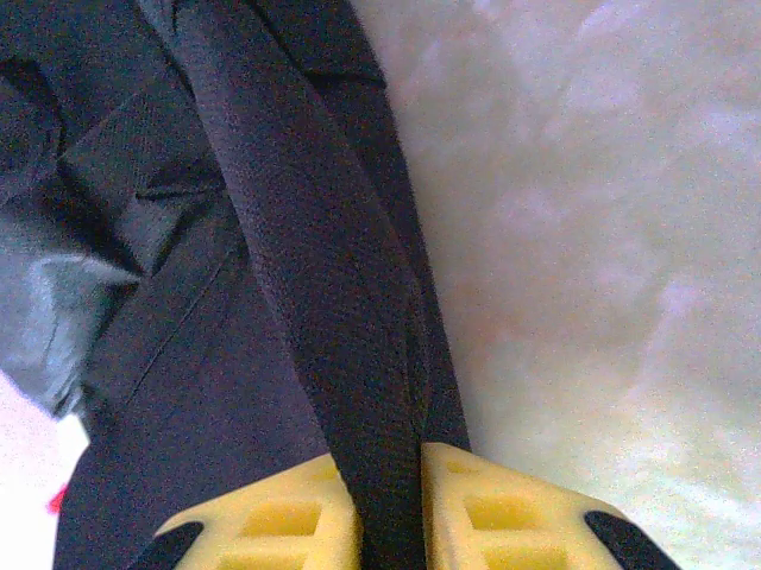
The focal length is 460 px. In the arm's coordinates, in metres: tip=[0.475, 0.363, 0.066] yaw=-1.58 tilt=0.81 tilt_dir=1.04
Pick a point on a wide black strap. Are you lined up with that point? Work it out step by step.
Wide black strap: at (321, 273)
Spot straight below the gripper: (507, 407)
Offset right in the picture: about 0.002 m
Offset up in the picture: about 0.040 m
Picture right, in the arm's axes = (cos(yaw), sin(yaw)) = (cos(-1.58), sin(-1.58)) = (-0.009, -1.000)
Picture up, in the arm's axes = (-sin(yaw), cos(yaw)) = (1.000, -0.009)
Move = offset right * picture right + offset up * picture up = 0.002 * (-0.009, -1.000) + 0.040 * (1.000, -0.009) = (0.040, -0.002) m
New position = tip + move = (0.475, 0.363) + (0.040, -0.002) = (0.515, 0.361) m
Distance to move = sqrt(0.040^2 + (-0.002)^2) = 0.040 m
Lined up (within 0.02 m)? 0.040 >= 0.02, so no
